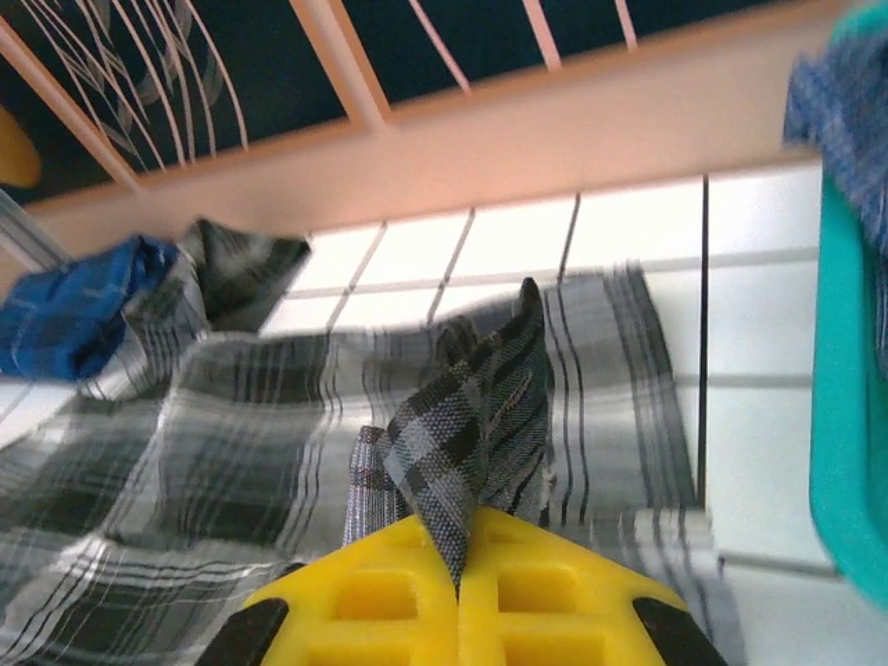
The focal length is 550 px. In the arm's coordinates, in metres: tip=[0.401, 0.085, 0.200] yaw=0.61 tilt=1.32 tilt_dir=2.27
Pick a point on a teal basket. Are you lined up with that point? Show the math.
Teal basket: pixel (849, 433)
Spot straight below the gripper: (455, 541)
Gap right in the picture ≈ 0.096 m
Gap up in the picture ≈ 0.055 m
Picture right, in the arm's axes = (cos(yaw), sin(yaw)) = (cos(0.61), sin(0.61)) = (0.820, 0.573)
Picture up, in the arm's axes = (-sin(yaw), cos(yaw)) = (-0.573, 0.820)
Move = gap right × picture right + gap up × picture up = 0.096 × (0.820, 0.573) + 0.055 × (-0.573, 0.820) = (0.047, 0.100) m
Goal = tip + move = (0.401, 0.085) + (0.047, 0.100) = (0.448, 0.185) m
Length of the move = √(0.047² + 0.100²) = 0.110 m
Lined up (within 0.02 m)? 0.110 ≥ 0.02, so no
